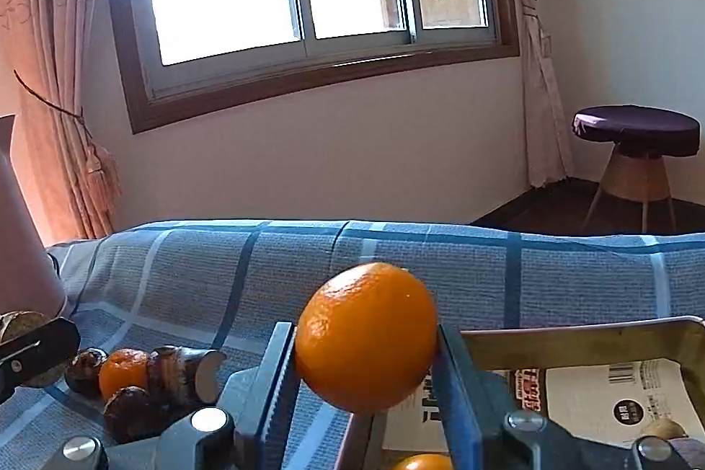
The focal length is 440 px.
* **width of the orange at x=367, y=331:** 35 millimetres.
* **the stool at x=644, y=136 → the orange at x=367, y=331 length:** 1846 millimetres.
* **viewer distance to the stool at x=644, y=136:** 1508 millimetres.
